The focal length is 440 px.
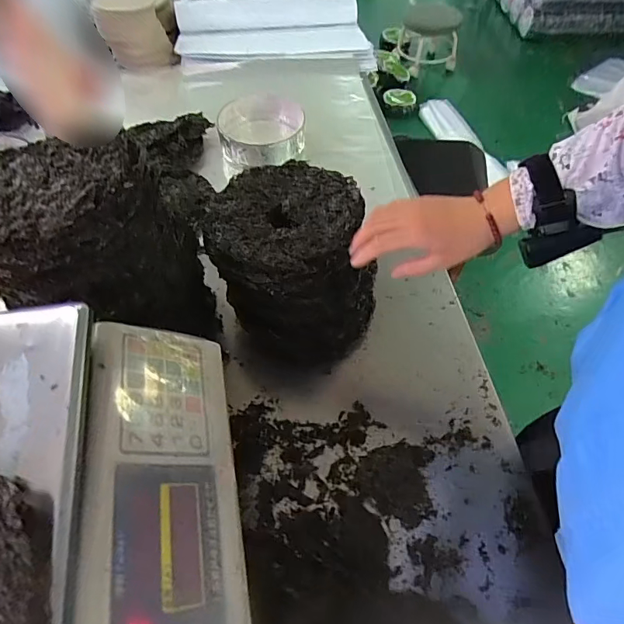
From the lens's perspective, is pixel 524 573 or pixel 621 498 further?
pixel 524 573

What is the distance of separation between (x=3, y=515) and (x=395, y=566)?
1.369 ft

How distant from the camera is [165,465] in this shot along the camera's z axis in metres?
0.35

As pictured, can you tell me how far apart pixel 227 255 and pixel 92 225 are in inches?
6.00

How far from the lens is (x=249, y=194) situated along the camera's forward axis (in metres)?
0.59

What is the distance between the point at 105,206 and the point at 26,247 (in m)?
0.08

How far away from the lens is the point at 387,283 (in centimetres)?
74.7

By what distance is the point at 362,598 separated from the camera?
48.8 centimetres

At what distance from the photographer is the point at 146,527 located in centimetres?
31.9

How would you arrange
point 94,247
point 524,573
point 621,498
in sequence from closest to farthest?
point 621,498
point 94,247
point 524,573

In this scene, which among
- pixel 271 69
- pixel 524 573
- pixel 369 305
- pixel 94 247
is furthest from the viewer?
pixel 271 69

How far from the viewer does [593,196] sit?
38.6 cm

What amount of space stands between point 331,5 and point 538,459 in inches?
57.65

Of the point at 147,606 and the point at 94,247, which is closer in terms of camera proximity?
the point at 147,606

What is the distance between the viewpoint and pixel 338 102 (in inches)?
43.64

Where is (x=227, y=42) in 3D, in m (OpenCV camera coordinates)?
(-0.236, -0.757, 1.243)

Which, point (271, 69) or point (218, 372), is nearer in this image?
point (218, 372)

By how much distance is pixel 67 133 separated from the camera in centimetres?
105.0

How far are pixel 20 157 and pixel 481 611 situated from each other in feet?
2.33

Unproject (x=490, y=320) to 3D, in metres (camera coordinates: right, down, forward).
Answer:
(0.652, 0.033, 1.616)

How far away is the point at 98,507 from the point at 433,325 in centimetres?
54.7

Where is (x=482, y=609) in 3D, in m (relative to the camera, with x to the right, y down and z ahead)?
(0.188, 0.329, 0.489)

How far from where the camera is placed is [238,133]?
101.9 cm
